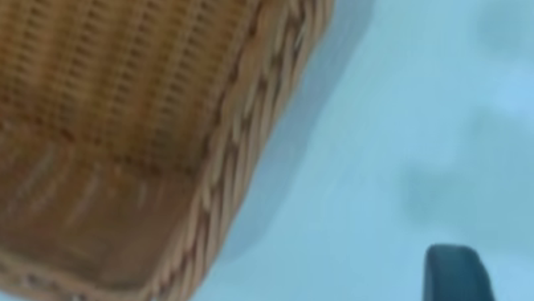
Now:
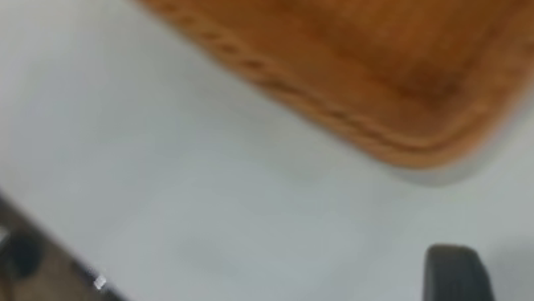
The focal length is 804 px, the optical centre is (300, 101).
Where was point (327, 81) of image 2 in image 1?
[34, 210]
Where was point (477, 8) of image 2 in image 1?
[206, 50]
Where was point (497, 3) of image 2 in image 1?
[227, 38]
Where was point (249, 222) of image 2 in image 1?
out of view
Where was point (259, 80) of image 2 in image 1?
out of view
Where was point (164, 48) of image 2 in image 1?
out of view
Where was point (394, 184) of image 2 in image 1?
hidden
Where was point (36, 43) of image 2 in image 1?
out of view
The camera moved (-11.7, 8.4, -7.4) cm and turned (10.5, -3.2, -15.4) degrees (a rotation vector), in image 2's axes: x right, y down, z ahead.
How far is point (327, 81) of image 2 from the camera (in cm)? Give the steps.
In image 1: (34, 210)
Lens distortion: small
Without the rotation = (34, 210) rotated by (-10.5, 3.2, 15.4) degrees = (35, 289)
Shift in x = 35 - 327 = -292 px
Pixels from centre = 35 - 300 = -265 px
Depth = (focal length * move right - pixels from centre * move ahead) / shift = (804 * (-11.7) - (-265) * (-7.4)) / (-292) = (-9406.8 - 1961) / (-292) = -11367.8 / (-292) = 38.9 cm
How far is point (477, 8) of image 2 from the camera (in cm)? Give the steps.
In image 1: (206, 50)
Lens distortion: small
Without the rotation = (206, 50) rotated by (-10.5, 3.2, 15.4) degrees = (248, 179)
Shift in x = 248 - 477 = -229 px
Pixels from centre = 248 - 300 = -52 px
Depth = (focal length * move right - pixels from centre * move ahead) / shift = (804 * (-11.7) - (-52) * (-7.4)) / (-229) = (-9406.8 - 384.8) / (-229) = -9791.6 / (-229) = 42.8 cm
